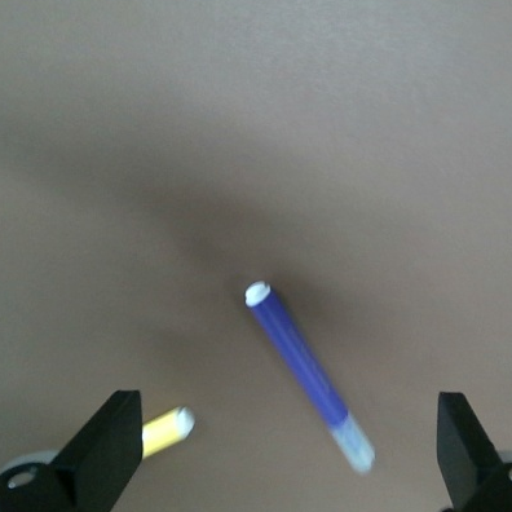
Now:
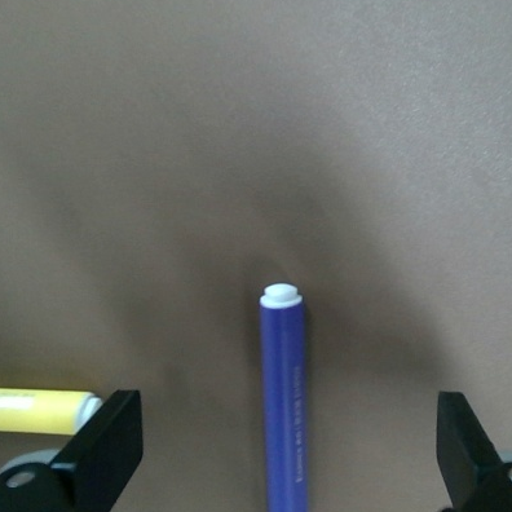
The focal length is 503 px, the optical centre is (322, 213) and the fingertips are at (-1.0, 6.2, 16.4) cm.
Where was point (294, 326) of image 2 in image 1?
[276, 308]
